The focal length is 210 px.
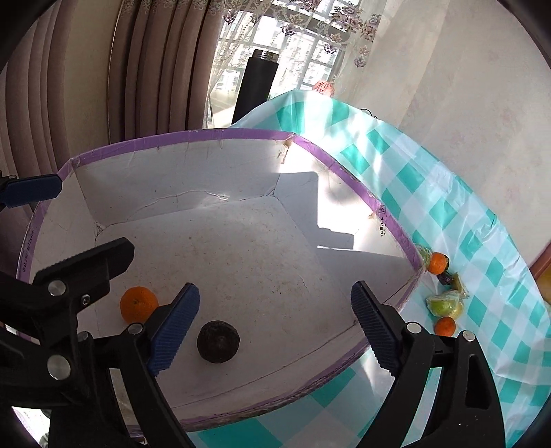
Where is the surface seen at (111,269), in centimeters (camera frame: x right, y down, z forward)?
(-7.4, 1.9, 7.2)

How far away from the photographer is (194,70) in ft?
1.684

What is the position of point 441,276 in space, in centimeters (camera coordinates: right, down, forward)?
(33.0, 9.6, 32.3)

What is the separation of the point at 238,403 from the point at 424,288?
347 mm

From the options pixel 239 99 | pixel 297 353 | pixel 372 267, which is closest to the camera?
pixel 297 353

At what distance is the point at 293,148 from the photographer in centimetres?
28.6

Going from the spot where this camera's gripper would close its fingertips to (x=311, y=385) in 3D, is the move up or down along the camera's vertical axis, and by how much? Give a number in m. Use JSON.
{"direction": "down", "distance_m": 0.037}

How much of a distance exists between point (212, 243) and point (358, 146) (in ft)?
1.096

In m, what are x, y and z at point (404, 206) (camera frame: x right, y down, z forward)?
(0.274, -0.046, 0.394)

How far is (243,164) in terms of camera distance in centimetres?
28.4

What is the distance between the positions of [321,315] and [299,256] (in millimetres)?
85

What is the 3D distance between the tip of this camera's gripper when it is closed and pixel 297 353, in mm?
114

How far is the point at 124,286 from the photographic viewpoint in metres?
0.188

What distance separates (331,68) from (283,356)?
141.2 cm

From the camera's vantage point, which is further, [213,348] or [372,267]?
[372,267]

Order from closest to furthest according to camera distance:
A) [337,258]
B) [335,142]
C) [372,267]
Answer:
1. [372,267]
2. [337,258]
3. [335,142]

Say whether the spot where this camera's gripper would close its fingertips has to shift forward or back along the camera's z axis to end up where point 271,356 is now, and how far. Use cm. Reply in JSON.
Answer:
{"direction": "forward", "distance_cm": 5.5}

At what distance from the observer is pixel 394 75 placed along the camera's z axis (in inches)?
25.52

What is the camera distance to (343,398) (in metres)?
0.162

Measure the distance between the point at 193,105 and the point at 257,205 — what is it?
548 mm

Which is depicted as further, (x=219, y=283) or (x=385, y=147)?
(x=385, y=147)

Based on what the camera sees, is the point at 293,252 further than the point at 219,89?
No

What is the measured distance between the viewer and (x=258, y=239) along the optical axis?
0.285 m

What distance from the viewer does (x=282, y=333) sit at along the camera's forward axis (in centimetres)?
20.5

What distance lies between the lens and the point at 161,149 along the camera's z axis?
0.690 feet

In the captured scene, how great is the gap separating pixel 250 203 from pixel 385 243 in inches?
8.26

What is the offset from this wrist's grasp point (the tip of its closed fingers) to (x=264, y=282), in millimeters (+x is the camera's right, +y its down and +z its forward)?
(-16, 27, 115)
